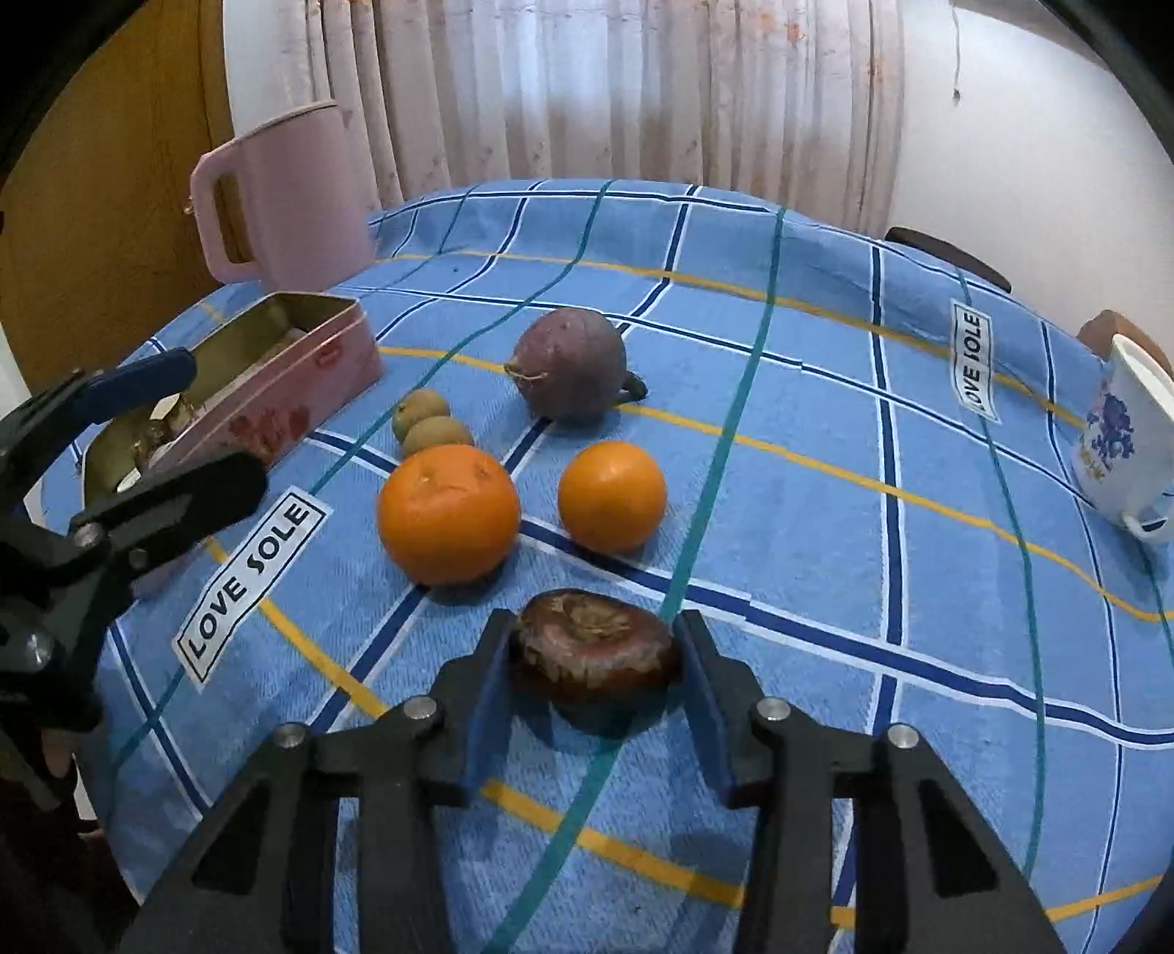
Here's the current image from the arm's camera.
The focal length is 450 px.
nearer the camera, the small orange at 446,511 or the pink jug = small orange
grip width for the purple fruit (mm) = 46
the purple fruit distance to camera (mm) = 165
